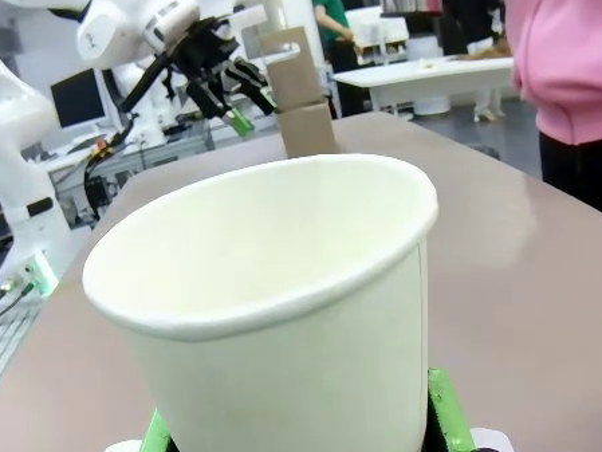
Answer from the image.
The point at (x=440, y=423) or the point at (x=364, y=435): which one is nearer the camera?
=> The point at (x=364, y=435)
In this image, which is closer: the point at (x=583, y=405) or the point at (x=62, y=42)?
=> The point at (x=583, y=405)
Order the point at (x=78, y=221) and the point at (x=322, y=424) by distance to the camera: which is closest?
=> The point at (x=322, y=424)
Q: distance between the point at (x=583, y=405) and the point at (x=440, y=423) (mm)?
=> 170 millimetres
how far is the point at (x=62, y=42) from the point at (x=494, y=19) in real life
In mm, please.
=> 4984 millimetres
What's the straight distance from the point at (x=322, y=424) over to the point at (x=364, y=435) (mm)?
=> 11 millimetres
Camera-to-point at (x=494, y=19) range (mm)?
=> 4169 millimetres
